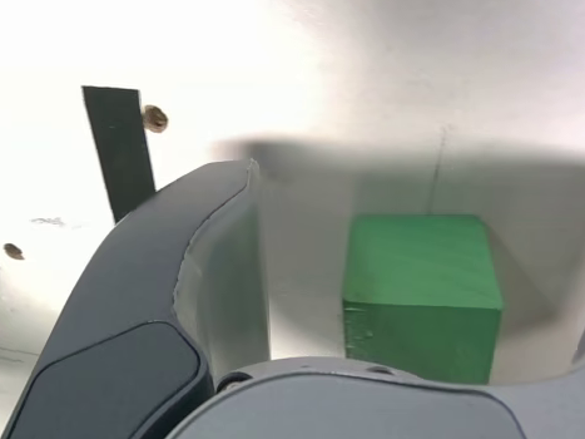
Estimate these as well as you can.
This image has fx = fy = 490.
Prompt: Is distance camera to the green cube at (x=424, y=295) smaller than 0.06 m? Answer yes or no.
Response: no

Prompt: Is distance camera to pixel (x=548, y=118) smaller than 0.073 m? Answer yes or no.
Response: no

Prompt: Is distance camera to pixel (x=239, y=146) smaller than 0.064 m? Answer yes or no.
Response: no

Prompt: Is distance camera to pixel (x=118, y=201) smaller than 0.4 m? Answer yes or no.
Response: yes

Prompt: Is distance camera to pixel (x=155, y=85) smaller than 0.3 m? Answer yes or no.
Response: yes

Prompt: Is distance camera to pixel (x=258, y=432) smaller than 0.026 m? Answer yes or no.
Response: no

